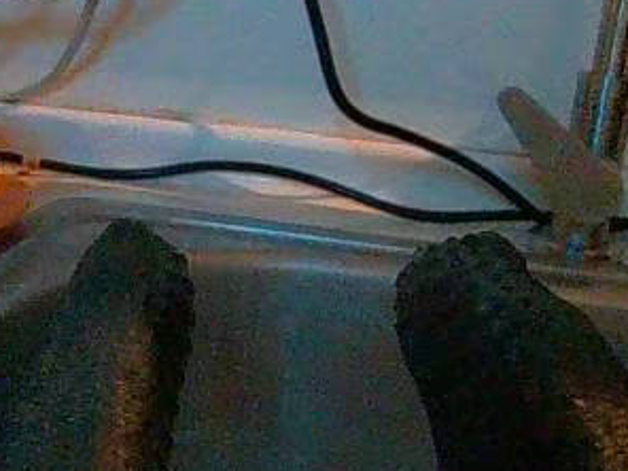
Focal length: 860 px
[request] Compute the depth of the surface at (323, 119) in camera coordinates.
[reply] 463 millimetres
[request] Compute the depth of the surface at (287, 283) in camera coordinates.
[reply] 387 millimetres
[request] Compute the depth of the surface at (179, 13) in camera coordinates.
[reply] 451 millimetres
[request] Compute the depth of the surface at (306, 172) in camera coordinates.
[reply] 462 millimetres
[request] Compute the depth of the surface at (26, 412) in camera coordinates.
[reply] 67 millimetres
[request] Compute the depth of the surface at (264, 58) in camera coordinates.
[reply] 457 millimetres
